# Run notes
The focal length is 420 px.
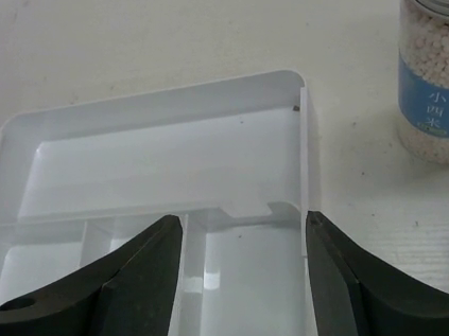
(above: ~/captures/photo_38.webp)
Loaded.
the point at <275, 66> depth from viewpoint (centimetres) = 35
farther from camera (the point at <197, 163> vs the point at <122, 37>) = point at <122, 37>
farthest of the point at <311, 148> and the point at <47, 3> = point at <47, 3>
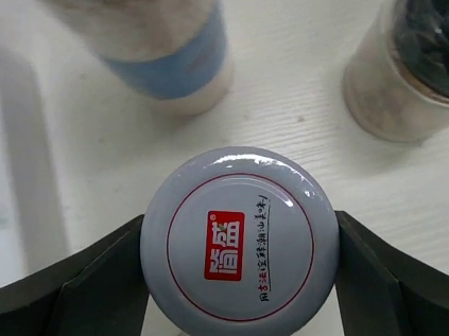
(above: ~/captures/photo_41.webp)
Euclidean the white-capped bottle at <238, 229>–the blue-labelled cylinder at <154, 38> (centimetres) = 7
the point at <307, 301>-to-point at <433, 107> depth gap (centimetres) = 4
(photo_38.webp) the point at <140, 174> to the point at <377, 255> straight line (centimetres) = 20
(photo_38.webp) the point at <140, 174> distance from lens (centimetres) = 35
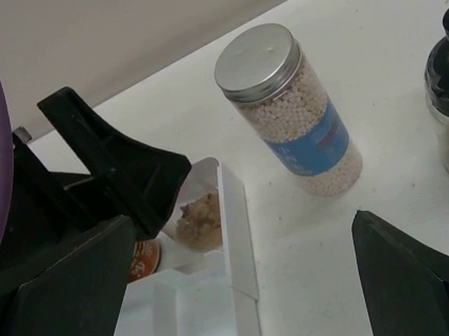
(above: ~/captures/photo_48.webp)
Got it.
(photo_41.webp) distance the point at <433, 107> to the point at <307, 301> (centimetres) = 10
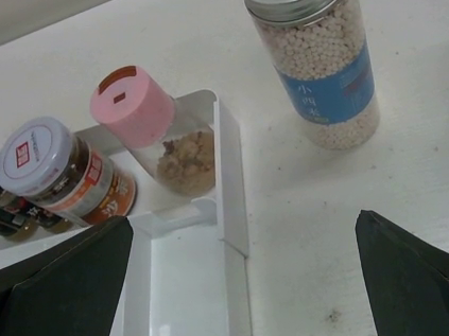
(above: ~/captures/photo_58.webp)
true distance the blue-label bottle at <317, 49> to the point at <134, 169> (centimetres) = 23
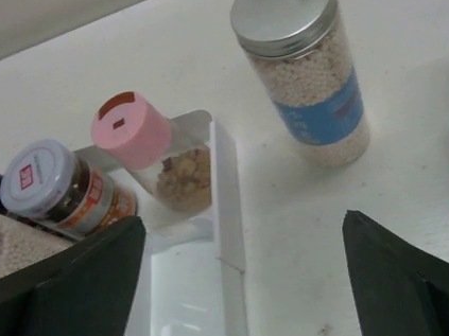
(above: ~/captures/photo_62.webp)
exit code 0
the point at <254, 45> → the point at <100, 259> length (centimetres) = 15
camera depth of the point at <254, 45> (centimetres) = 22
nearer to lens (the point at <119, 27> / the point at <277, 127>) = point at <277, 127>
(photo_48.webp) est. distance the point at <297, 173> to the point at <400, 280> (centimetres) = 24
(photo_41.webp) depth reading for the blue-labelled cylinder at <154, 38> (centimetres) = 14
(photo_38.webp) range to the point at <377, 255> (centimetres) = 26
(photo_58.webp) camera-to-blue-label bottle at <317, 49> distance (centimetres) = 22
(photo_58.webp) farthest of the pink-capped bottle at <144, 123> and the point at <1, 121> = point at <1, 121>
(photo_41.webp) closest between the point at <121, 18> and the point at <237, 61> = point at <121, 18>
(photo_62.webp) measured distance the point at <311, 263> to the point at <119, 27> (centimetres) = 40
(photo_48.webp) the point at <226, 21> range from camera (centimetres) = 60
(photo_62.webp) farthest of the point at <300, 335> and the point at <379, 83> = point at <379, 83>
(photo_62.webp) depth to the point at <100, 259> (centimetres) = 11
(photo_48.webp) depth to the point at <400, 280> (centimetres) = 10
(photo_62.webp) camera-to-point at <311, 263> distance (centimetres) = 30
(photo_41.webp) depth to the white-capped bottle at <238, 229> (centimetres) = 12
